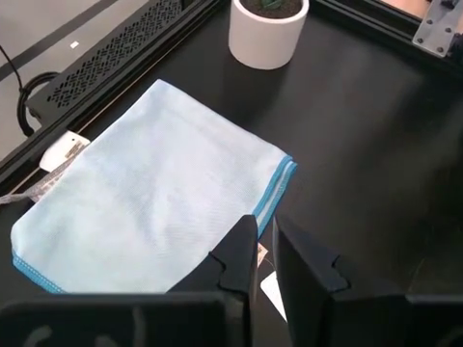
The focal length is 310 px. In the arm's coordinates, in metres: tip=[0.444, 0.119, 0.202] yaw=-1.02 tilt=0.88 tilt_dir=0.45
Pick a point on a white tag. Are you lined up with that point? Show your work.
White tag: pixel (72, 143)
Where the gripper would land, going straight down: (222, 309)
Error right in the image ≈ -0.170 m
Error up in the image ≈ 0.165 m
Image right, in the arm's axes = (cos(yaw), sin(yaw)) = (cos(-1.02), sin(-1.02)) = (0.523, -0.852)
Image up, in the arm's axes = (-sin(yaw), cos(yaw)) = (0.852, 0.523)
Move = error right * image right + error up * image up = -0.170 * (0.523, -0.852) + 0.165 * (0.852, 0.523) = (0.052, 0.231) m
Target = tip + move = (0.444, 0.119) + (0.052, 0.231) = (0.496, 0.350) m
Distance to move = sqrt(0.052^2 + 0.231^2) = 0.237 m
Lined up (within 0.02 m)? 0.237 >= 0.02, so no
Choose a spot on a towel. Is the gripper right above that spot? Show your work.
Towel: pixel (175, 173)
Where the gripper would land, going straight down: (222, 309)
Error right in the image ≈ -0.052 m
Error up in the image ≈ 0.118 m
Image right, in the arm's axes = (cos(yaw), sin(yaw)) = (cos(-1.02), sin(-1.02)) = (0.523, -0.852)
Image up, in the arm's axes = (-sin(yaw), cos(yaw)) = (0.852, 0.523)
Move = error right * image right + error up * image up = -0.052 * (0.523, -0.852) + 0.118 * (0.852, 0.523) = (0.073, 0.106) m
Target = tip + move = (0.444, 0.119) + (0.073, 0.106) = (0.517, 0.225) m
Distance to move = sqrt(0.073^2 + 0.106^2) = 0.129 m
Lined up (within 0.02 m)? 0.129 >= 0.02, so no
